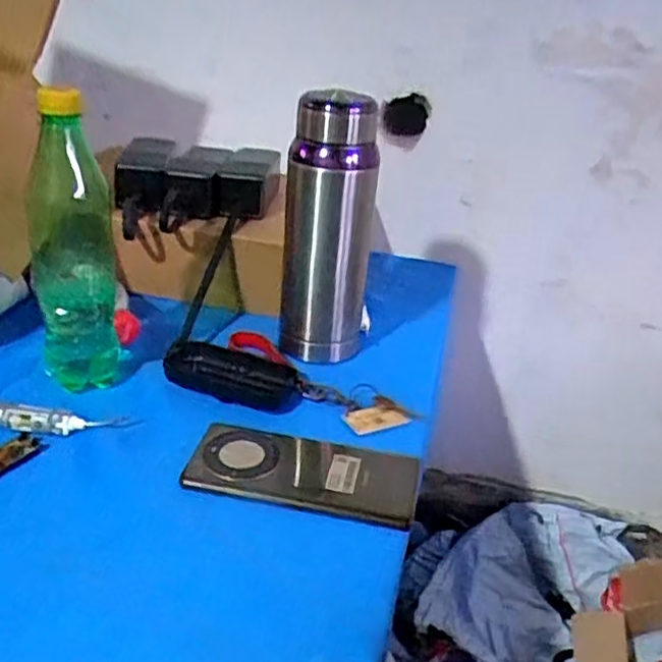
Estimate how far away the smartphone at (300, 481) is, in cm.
50.2
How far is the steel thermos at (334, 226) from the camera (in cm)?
63.1
